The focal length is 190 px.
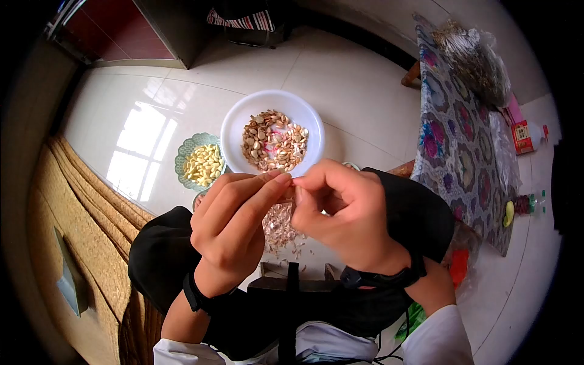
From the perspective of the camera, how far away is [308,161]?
0.605 meters

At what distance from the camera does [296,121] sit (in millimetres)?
651

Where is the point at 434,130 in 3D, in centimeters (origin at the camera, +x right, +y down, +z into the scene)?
(33.2, -12.3, 29.0)

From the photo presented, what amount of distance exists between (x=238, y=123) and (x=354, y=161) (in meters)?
0.449

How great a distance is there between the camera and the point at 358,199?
0.114 metres

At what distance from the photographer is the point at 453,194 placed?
0.938 feet

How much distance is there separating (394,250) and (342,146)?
600 millimetres

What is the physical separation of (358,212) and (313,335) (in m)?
0.297

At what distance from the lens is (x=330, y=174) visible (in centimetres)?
12.5

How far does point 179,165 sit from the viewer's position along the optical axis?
61.7 centimetres

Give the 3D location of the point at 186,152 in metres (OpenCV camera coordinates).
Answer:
(-0.362, -0.133, 0.637)

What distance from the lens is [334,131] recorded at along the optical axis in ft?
2.243

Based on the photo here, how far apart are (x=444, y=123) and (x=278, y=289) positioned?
0.575 meters

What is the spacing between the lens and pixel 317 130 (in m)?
0.603

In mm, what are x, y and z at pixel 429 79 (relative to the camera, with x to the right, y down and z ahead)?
(373, -272, 298)

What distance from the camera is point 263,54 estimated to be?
2.254 feet

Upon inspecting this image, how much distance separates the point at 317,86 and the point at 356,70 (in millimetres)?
232
